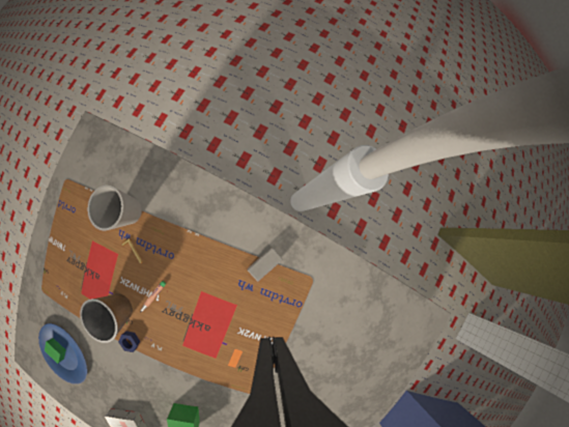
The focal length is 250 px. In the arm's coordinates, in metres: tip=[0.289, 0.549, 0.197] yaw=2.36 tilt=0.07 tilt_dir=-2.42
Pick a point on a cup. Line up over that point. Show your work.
Cup: pixel (110, 208)
Going straight down, the gripper lands at: (259, 273)
Error right in the image ≈ -0.267 m
Error up in the image ≈ 0.120 m
Image right, in the arm's axes = (cos(yaw), sin(yaw)) = (cos(2.36), sin(2.36)) = (-0.710, 0.704)
Image up, in the arm's axes = (-sin(yaw), cos(yaw)) = (-0.704, -0.710)
Move = error right · image right + error up · image up = -0.267 · (-0.710, 0.704) + 0.120 · (-0.704, -0.710) = (0.105, -0.273) m
Target = tip + move = (0.289, 0.549) + (0.105, -0.273) = (0.394, 0.276) m
Distance to move = √(0.105² + (-0.273)²) = 0.292 m
Lined up to begin with (within 0.02 m)? 0.292 ≥ 0.02, so no
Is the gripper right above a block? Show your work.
Block: pixel (264, 263)
Going straight down, the gripper lands at: (259, 273)
Error right in the image ≈ 0.009 m
Error up in the image ≈ 0.016 m
Image right, in the arm's axes = (cos(yaw), sin(yaw)) = (cos(2.36), sin(2.36)) = (-0.710, 0.704)
Image up, in the arm's axes = (-sin(yaw), cos(yaw)) = (-0.704, -0.710)
Move = error right · image right + error up · image up = 0.009 · (-0.710, 0.704) + 0.016 · (-0.704, -0.710) = (-0.018, -0.005) m
Target = tip + move = (0.289, 0.549) + (-0.018, -0.005) = (0.271, 0.544) m
Distance to move = √((-0.018)² + (-0.005)²) = 0.019 m
Lined up (within 0.02 m)? 0.019 < 0.02, so yes
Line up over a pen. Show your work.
Pen: pixel (153, 294)
Going straight down, the gripper lands at: (259, 273)
Error right in the image ≈ -0.195 m
Error up in the image ≈ -0.042 m
Image right, in the arm's axes = (cos(yaw), sin(yaw)) = (cos(2.36), sin(2.36)) = (-0.710, 0.704)
Image up, in the arm's axes = (-sin(yaw), cos(yaw)) = (-0.704, -0.710)
Move = error right · image right + error up · image up = -0.195 · (-0.710, 0.704) + (-0.042) · (-0.704, -0.710) = (0.168, -0.107) m
Target = tip + move = (0.289, 0.549) + (0.168, -0.107) = (0.457, 0.442) m
Distance to move = √(0.168² + (-0.107)²) = 0.199 m
Lined up to begin with (within 0.02 m)? 0.199 ≥ 0.02, so no
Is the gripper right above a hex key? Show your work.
Hex key: pixel (133, 249)
Going straight down, the gripper lands at: (259, 273)
Error right in the image ≈ -0.235 m
Error up in the image ≈ 0.043 m
Image right, in the arm's axes = (cos(yaw), sin(yaw)) = (cos(2.36), sin(2.36)) = (-0.710, 0.704)
Image up, in the arm's axes = (-sin(yaw), cos(yaw)) = (-0.704, -0.710)
Move = error right · image right + error up · image up = -0.235 · (-0.710, 0.704) + 0.043 · (-0.704, -0.710) = (0.137, -0.196) m
Target = tip + move = (0.289, 0.549) + (0.137, -0.196) = (0.426, 0.353) m
Distance to move = √(0.137² + (-0.196)²) = 0.239 m
Lined up (within 0.02 m)? 0.239 ≥ 0.02, so no
